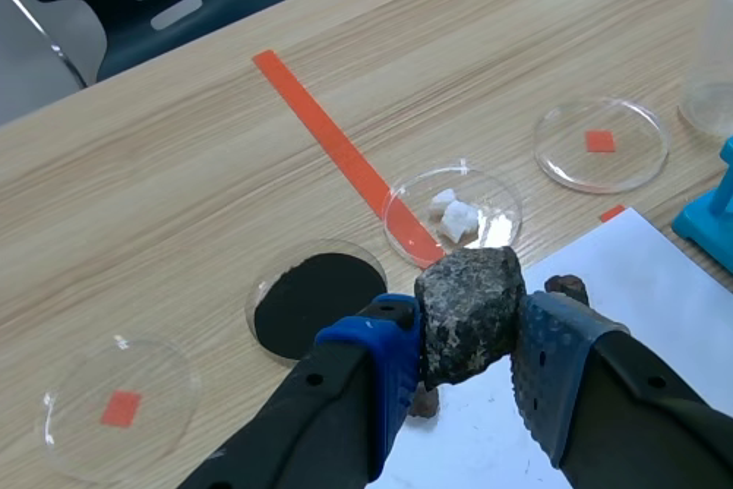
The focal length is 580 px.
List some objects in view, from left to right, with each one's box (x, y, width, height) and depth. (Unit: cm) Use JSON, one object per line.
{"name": "clear petri dish", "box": [38, 335, 161, 148], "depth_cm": 32.4}
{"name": "clear petri dish", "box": [244, 240, 142, 125], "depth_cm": 34.7}
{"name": "clear petri dish", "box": [383, 160, 139, 108], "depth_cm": 37.5}
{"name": "white chunk", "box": [429, 189, 27, 31], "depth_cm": 36.7}
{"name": "white chunk", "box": [439, 201, 39, 42], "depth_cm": 35.6}
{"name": "clear petri dish", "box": [534, 98, 136, 95], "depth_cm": 39.4}

